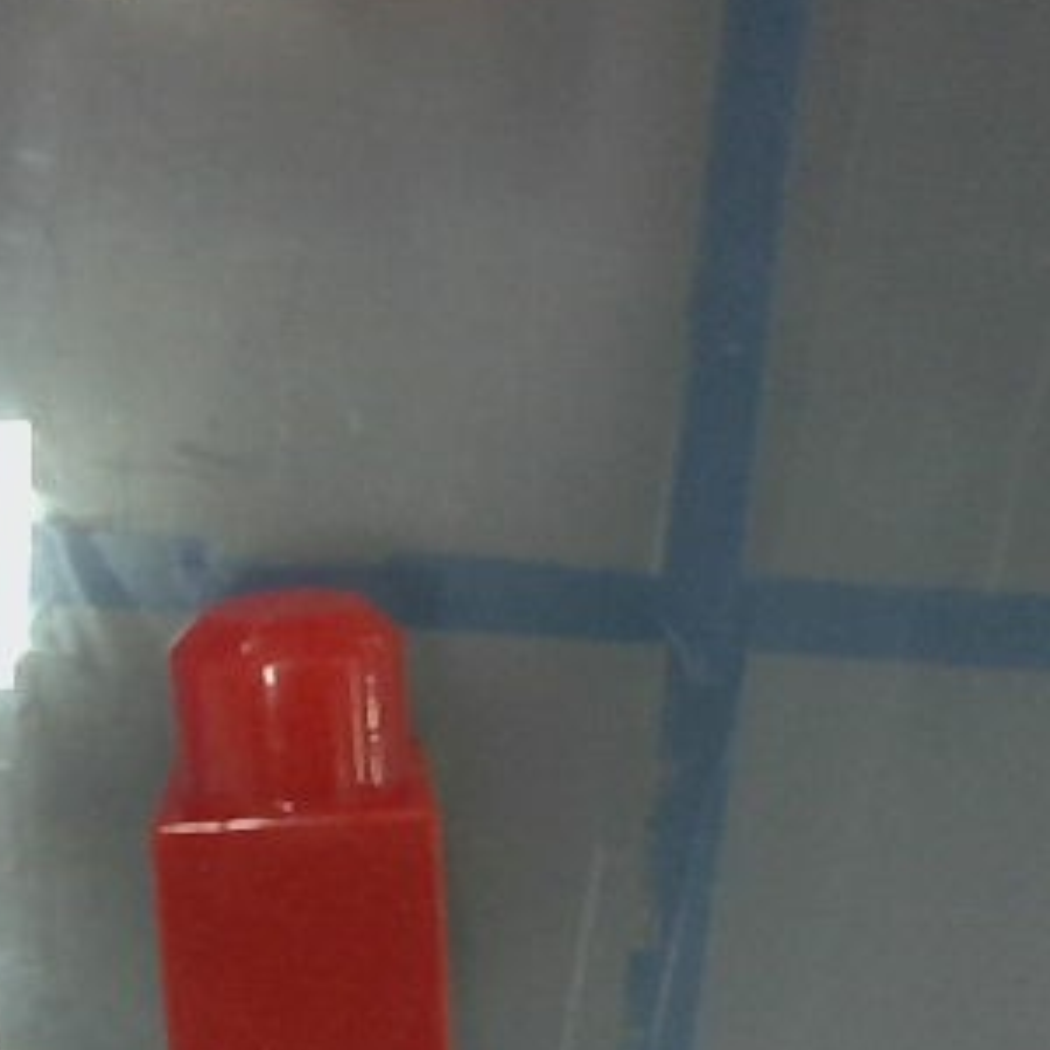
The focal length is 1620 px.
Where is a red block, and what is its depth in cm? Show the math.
Pixel: (309, 894)
Edges: (156, 878), (442, 858)
Span in pixels = sqrt((442 - 156)**2 + (878 - 858)**2) = 287 px
True span ~ 2.9 cm
Distance from the camera = focal length * true span / span in pixels = 1620 * 2.9 / 287 = 16.4 cm
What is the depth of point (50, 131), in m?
0.186
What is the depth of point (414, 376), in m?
0.192
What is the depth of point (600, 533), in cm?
19.6
